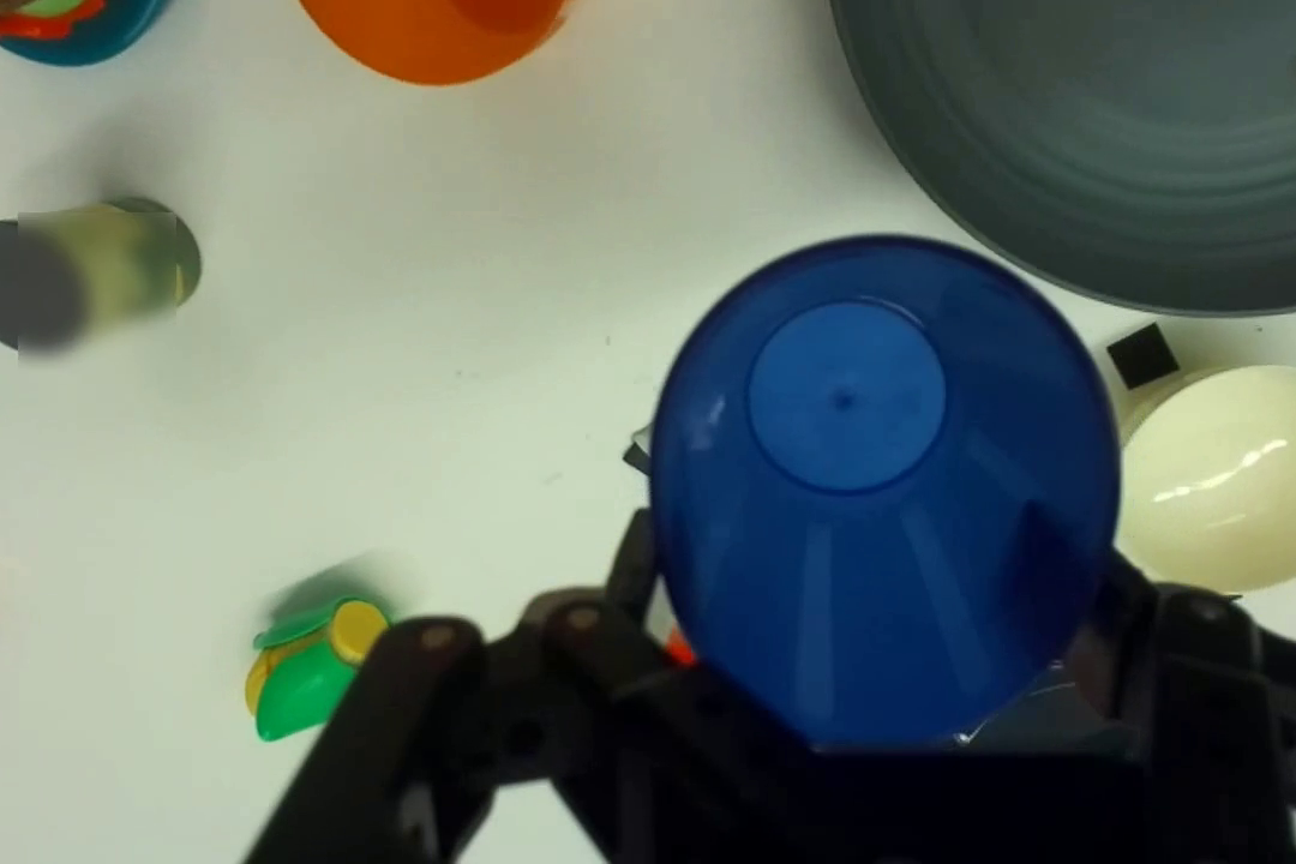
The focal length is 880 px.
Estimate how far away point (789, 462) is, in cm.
16.4
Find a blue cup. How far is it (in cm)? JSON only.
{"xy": [797, 448], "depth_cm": 16.4}
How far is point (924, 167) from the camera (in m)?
0.268
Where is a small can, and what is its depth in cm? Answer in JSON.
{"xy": [72, 271], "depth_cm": 27.8}
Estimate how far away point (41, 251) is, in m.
0.275
